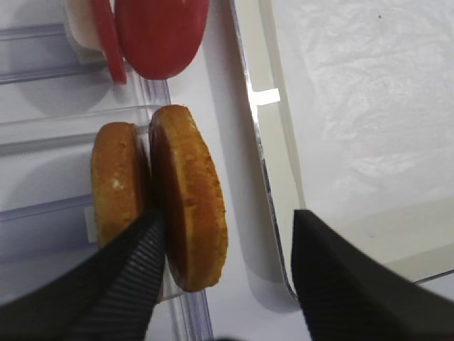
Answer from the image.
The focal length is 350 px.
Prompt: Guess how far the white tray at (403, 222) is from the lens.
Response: ~28.2 cm

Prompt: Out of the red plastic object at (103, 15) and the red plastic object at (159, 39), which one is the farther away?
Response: the red plastic object at (159, 39)

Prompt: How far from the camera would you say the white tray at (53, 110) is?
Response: ~23.5 cm

